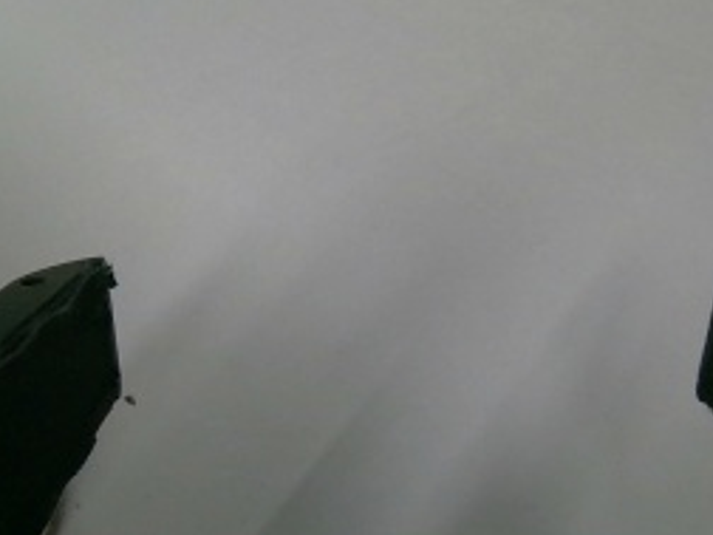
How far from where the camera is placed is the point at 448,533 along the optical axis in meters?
0.130

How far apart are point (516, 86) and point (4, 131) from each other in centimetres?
15.6

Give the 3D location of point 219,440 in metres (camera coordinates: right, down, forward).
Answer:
(-0.032, 0.040, 0.142)

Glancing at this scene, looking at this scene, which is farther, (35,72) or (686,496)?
(35,72)

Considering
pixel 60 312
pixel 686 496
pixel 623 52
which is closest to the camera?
pixel 60 312

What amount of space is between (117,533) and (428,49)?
0.157 metres

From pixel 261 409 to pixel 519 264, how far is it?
7.3 cm

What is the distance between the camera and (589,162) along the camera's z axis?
168 mm

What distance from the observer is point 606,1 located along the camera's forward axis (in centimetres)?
19.3

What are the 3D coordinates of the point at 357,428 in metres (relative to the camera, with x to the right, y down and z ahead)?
(0.000, 0.037, 0.141)

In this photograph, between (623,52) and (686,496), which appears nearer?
(686,496)

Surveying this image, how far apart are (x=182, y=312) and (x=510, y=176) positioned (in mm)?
95

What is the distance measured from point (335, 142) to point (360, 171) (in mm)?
13

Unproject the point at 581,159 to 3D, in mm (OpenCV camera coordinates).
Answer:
(62, -30, 169)

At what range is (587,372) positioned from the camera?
143 mm

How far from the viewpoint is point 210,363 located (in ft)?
0.495

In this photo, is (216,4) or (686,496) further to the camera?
(216,4)

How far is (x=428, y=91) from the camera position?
0.601ft

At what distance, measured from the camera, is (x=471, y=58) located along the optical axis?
18.8 centimetres

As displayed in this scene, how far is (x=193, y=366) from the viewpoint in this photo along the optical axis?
0.495 feet

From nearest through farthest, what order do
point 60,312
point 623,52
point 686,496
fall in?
point 60,312, point 686,496, point 623,52

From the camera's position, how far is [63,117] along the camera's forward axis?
0.622ft

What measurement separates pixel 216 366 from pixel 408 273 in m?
0.053
